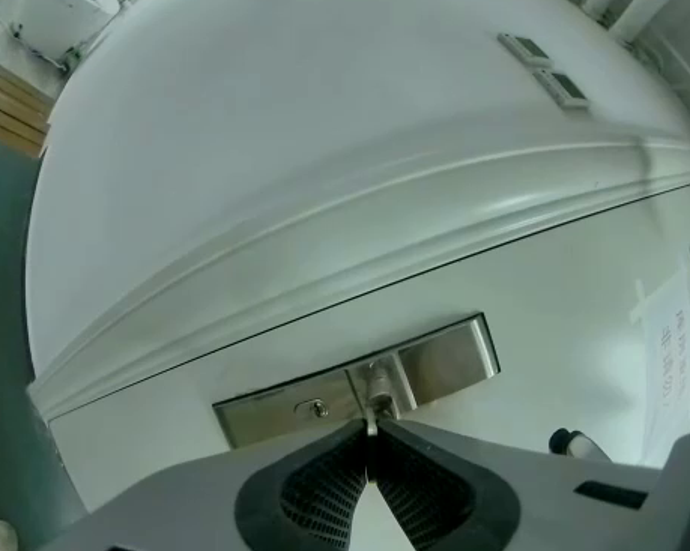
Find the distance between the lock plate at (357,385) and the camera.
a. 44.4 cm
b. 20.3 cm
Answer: b
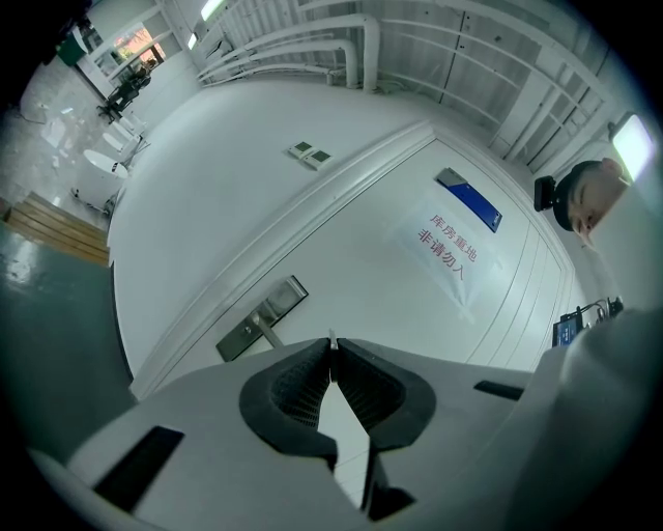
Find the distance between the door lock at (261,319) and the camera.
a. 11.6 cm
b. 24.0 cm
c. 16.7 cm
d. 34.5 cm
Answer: d
